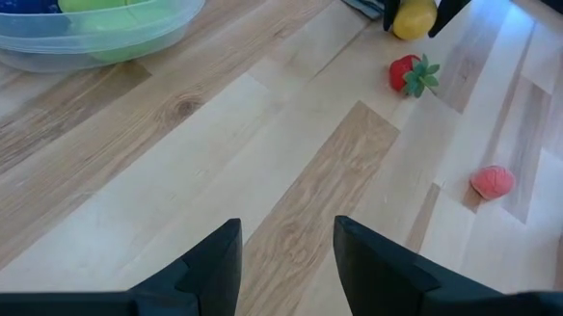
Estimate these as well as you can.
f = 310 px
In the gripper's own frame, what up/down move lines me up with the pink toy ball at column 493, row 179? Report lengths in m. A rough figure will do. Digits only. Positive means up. -0.03
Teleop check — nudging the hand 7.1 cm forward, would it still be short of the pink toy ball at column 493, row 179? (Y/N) Y.
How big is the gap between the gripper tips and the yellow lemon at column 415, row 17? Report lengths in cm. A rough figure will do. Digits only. 30
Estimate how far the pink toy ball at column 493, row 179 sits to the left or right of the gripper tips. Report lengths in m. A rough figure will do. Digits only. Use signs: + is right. +0.18
